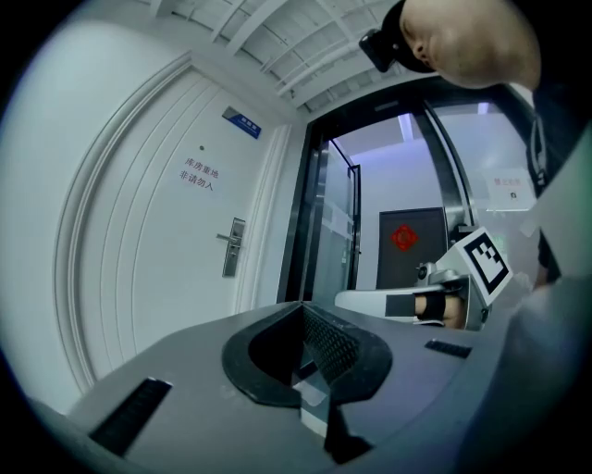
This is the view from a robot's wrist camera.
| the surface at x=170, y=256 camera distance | 1.6 feet |
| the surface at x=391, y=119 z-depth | 8.8 feet |
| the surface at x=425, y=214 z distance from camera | 8.3 feet |
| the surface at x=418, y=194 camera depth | 8.8 feet |
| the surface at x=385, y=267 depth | 9.3 feet |
